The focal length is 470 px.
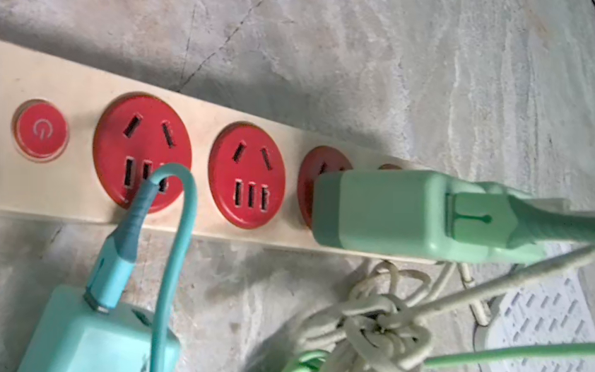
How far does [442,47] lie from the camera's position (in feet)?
1.18

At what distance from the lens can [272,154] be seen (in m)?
0.19

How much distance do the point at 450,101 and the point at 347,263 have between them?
0.497ft

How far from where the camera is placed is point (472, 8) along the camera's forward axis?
396 millimetres

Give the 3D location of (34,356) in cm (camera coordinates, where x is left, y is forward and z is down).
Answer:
(7.7, 13.1, 4.8)

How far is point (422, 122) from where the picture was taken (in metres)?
0.33

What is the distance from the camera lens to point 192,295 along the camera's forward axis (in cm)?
19.5

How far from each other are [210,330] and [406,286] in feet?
0.38

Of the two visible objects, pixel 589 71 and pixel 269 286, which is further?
pixel 589 71

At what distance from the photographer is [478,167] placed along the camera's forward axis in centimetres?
37.5

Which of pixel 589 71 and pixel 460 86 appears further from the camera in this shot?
pixel 589 71

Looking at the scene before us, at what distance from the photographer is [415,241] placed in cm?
17.0

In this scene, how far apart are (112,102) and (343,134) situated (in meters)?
0.15

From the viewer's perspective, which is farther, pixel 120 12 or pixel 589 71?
pixel 589 71

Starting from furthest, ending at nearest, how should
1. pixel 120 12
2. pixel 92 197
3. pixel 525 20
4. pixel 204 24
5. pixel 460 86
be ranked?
1. pixel 525 20
2. pixel 460 86
3. pixel 204 24
4. pixel 120 12
5. pixel 92 197

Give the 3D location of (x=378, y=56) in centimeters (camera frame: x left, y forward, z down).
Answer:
(-4.5, 30.5, -7.4)

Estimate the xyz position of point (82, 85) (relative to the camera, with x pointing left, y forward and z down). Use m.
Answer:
(0.066, 0.135, -0.028)

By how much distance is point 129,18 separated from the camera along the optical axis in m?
0.18

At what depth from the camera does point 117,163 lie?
140mm

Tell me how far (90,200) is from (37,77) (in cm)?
3.9

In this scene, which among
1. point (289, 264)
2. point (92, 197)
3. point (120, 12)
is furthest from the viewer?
point (289, 264)

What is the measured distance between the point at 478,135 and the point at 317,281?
189mm

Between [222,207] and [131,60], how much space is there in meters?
0.07
